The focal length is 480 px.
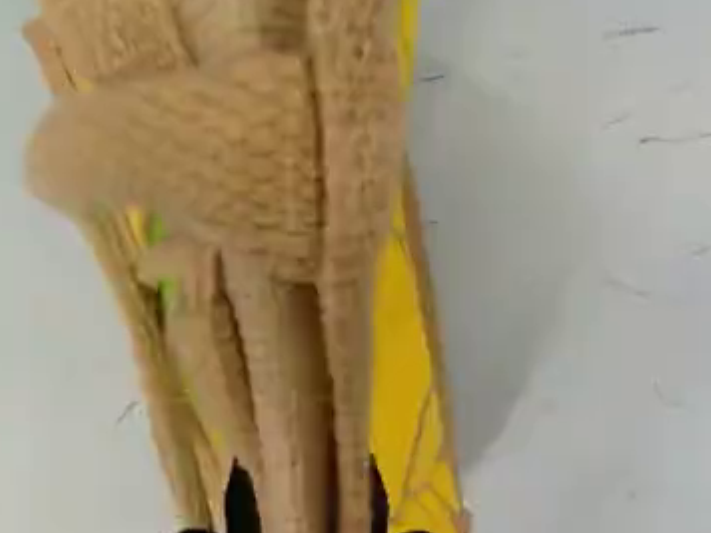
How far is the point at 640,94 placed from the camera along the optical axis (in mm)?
408

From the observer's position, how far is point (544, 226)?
0.42m

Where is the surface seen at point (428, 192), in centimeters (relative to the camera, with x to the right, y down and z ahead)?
(5.6, -5.7, 40.7)

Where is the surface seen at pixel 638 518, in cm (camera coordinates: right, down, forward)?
(27.9, 24.9, 46.9)

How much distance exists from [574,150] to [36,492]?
57.4cm

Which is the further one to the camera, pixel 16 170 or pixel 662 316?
pixel 662 316

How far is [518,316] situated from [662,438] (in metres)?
0.19

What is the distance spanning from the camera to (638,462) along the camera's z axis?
45.9cm

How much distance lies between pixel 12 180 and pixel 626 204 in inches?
19.42

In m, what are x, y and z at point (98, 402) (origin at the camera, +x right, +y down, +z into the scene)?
(-0.238, 0.124, 0.407)

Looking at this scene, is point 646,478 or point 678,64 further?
point 646,478

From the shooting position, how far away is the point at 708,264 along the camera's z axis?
43.3 centimetres

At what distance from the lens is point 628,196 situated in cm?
42.0

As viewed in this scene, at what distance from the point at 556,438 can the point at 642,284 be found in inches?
6.04

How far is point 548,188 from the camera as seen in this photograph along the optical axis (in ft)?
1.36

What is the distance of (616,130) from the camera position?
0.41 meters

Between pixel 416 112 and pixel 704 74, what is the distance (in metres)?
0.22

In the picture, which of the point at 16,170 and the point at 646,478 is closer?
the point at 16,170

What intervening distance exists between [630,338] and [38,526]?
1.951 feet

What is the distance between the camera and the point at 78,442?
16.18 inches

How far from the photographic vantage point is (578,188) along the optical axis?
41.5cm
